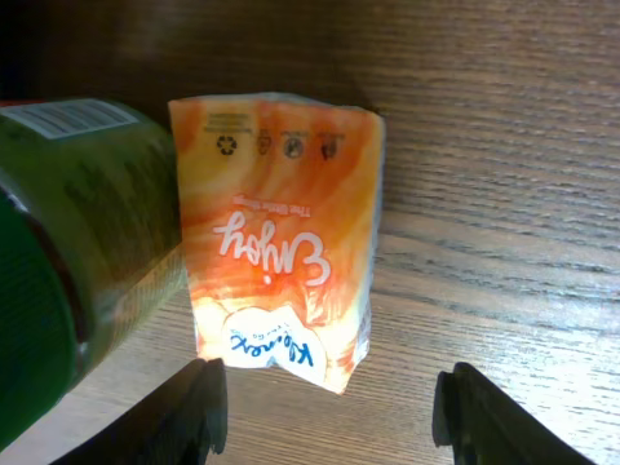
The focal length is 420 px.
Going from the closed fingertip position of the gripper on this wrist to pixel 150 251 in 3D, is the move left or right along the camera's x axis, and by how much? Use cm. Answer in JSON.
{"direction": "left", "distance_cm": 4.1}

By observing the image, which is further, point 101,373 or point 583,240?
point 101,373

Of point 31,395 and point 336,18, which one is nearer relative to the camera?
point 31,395

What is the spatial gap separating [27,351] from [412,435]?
0.13 m

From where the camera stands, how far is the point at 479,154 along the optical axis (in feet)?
0.36

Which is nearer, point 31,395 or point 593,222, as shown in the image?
point 31,395

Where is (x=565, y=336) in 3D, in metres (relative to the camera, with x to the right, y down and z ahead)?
(0.078, 0.032, 0.124)

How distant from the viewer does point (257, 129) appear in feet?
0.32

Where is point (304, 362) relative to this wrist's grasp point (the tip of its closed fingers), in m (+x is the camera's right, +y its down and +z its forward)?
(-0.005, 0.000, 0.016)

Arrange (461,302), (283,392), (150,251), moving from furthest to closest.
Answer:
1. (283,392)
2. (461,302)
3. (150,251)

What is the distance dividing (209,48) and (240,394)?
0.12 metres

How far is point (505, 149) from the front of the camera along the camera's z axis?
0.357 ft

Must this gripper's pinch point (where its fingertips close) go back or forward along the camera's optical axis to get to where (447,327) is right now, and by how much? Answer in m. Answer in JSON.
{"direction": "forward", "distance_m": 0.037}

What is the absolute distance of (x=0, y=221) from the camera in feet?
0.23

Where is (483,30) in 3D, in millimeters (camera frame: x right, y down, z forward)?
(43, -50, 100)

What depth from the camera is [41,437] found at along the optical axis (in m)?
0.20

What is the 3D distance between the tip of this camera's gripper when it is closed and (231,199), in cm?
4.9

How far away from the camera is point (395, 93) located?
0.362 feet

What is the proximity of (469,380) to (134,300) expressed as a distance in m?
0.07

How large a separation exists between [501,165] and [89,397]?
0.19 metres

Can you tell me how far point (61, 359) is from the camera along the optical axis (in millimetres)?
77

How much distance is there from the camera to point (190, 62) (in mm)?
120

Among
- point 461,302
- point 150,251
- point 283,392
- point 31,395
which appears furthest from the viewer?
point 283,392

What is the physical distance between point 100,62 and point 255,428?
14.2 centimetres

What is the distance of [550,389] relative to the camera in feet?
0.43

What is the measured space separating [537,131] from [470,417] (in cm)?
7.3

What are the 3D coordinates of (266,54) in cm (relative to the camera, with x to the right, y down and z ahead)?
(-1.2, -4.8, 11.4)
